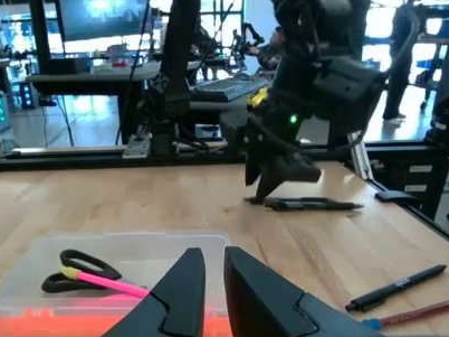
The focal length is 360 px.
[request] What is the remaining forward travel for the fingers to reach the pink pen at (110, 283)?
A) 8 inches B) 16 inches C) 64 inches D) 32 inches
[reply] A
[request] in gripper-cam coordinates, is the pink pen at (110, 283) an up move or a down move?
A) up B) down
[reply] B
[request] I need to line up with the pink pen at (110, 283). How far sideways?
A) right 3 inches B) left 3 inches
[reply] B
